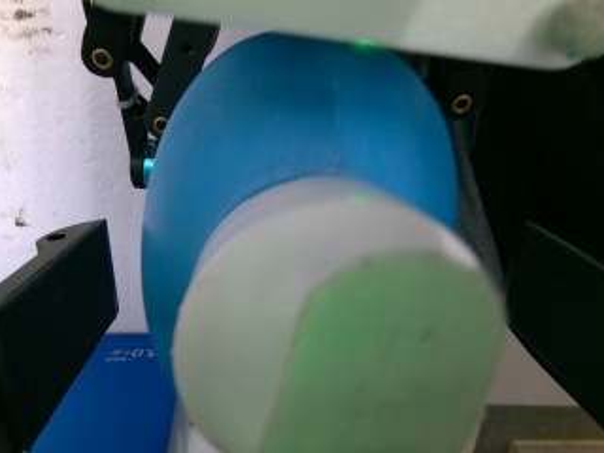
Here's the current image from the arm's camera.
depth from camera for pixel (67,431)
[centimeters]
About 20.4 cm
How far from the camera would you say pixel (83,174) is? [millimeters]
About 270 mm
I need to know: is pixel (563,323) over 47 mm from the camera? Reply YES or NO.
YES
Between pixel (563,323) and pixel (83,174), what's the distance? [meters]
About 0.279 m
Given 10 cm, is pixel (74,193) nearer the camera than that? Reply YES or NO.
NO
